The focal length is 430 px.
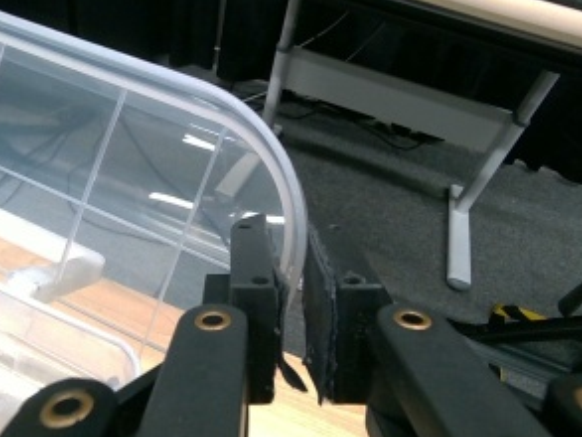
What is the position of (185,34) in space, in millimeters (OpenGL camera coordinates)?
(-461, 802, -1846)

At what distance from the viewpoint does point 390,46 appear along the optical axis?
1608 mm

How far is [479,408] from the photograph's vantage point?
5.6cm

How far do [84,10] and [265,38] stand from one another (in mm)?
727

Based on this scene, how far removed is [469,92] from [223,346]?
5.898ft

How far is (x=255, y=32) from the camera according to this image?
1.77m

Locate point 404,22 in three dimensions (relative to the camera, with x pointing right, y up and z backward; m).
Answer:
(0.200, 0.350, -0.794)

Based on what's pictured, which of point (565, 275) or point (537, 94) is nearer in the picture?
point (537, 94)

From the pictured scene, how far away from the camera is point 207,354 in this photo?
62mm

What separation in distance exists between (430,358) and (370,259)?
1.33 m

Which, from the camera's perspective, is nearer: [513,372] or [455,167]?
[513,372]

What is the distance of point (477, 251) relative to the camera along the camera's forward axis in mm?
1508

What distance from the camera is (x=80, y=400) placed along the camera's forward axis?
0.05 metres

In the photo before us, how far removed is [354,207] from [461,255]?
1.212 ft

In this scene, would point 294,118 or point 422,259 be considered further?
point 294,118

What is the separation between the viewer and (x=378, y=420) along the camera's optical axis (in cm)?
7.8

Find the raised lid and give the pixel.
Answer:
(78,151)

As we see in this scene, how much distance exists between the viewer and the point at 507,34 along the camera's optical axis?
0.76m
